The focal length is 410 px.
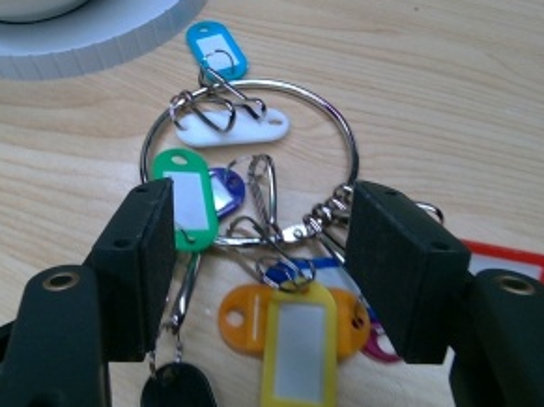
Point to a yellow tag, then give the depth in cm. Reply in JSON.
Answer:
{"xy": [298, 342], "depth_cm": 12.6}

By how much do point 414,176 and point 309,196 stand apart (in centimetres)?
4.4

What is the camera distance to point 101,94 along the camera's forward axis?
7.31 inches

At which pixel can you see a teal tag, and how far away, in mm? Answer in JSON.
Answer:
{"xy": [217, 49], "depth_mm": 196}

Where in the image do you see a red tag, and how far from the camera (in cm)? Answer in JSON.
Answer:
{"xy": [524, 262], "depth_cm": 13.8}

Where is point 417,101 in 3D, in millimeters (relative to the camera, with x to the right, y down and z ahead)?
(65, -46, 191)

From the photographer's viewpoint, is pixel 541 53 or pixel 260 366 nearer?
pixel 260 366

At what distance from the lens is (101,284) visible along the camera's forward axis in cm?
7.1

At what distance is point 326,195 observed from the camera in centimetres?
16.3

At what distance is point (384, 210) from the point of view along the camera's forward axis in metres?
0.090

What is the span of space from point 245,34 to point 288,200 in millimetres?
102

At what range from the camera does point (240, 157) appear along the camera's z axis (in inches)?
6.71

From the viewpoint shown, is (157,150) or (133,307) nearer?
(133,307)

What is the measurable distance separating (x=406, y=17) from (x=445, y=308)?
189 millimetres

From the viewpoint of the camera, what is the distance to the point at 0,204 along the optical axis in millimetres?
154

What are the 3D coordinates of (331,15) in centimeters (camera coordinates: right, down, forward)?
(3.2, -10.1, 22.0)

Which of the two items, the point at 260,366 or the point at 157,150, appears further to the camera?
the point at 157,150

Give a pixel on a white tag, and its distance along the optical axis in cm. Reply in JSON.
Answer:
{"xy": [236, 129], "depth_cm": 16.9}

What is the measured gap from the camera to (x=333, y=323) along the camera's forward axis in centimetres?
12.7

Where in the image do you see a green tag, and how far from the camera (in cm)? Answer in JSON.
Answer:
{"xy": [186, 198], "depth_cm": 14.8}

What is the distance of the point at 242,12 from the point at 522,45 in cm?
14.2

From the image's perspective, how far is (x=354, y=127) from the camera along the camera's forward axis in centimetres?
18.2
